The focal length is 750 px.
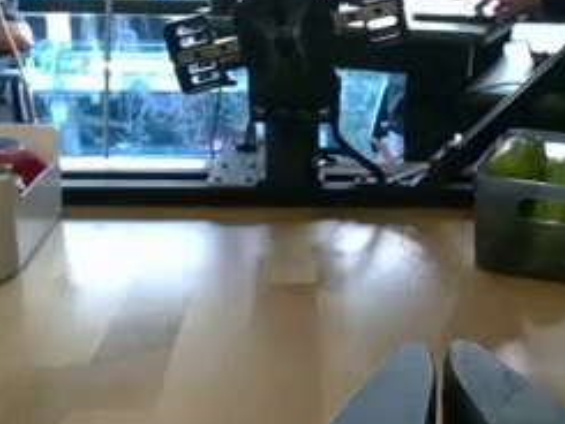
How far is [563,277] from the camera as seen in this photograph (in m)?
0.587

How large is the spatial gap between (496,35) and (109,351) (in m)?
0.898

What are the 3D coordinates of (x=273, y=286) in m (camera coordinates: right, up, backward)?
(-0.006, -0.059, -0.591)

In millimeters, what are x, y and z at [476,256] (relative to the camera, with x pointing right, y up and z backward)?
(166, -39, -622)

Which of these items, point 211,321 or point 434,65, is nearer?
point 211,321

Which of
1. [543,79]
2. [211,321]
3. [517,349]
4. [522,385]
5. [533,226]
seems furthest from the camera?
[543,79]

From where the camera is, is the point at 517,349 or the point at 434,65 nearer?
the point at 517,349

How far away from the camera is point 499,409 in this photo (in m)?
0.076

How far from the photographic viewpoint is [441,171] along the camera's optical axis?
2.554 ft

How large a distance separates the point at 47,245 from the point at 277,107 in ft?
0.816

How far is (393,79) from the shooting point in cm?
111.4

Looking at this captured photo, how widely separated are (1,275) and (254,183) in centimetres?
27.3

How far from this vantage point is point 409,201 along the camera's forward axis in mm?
781

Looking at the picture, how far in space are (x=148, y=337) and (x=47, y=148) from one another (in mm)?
299

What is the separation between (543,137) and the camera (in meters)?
0.719

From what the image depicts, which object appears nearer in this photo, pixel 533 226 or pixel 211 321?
pixel 211 321

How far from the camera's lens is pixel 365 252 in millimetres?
659

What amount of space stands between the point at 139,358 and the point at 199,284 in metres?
0.120

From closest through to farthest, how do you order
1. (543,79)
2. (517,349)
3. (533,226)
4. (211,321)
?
1. (517,349)
2. (211,321)
3. (533,226)
4. (543,79)

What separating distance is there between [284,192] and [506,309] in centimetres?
30.1

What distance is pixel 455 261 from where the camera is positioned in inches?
24.96

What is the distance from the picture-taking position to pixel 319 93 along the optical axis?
0.728m

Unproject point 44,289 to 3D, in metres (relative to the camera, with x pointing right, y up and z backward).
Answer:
(-0.179, -0.060, -0.593)
